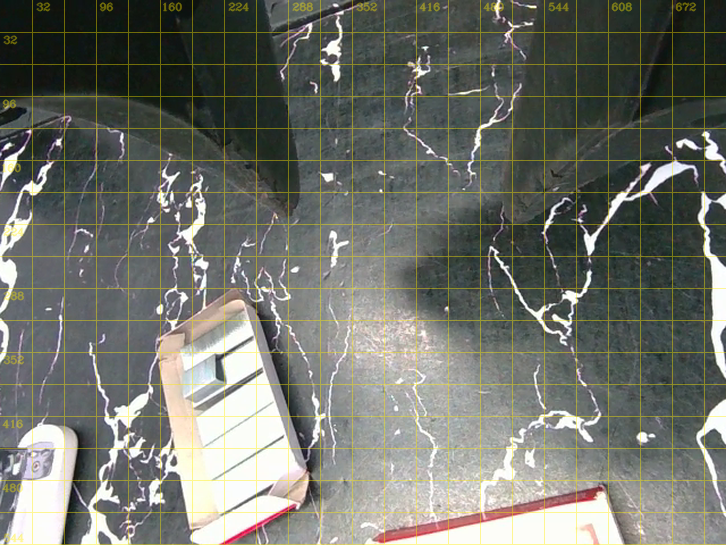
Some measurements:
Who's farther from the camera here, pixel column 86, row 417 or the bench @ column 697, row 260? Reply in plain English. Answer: That's pixel column 86, row 417.
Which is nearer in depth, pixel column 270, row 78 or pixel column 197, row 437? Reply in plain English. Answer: Pixel column 270, row 78.
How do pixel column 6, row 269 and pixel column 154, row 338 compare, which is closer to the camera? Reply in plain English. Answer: I'd say pixel column 154, row 338.
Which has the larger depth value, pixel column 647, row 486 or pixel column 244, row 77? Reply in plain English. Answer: Pixel column 647, row 486 is the farther one.
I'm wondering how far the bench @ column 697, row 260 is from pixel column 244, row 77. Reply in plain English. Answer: It comes to 5.3 in.
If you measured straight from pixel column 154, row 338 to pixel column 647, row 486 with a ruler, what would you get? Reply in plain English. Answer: That's roughly 7.8 in.
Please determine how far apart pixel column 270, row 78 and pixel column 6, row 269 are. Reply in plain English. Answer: They're about 10.3 in apart.
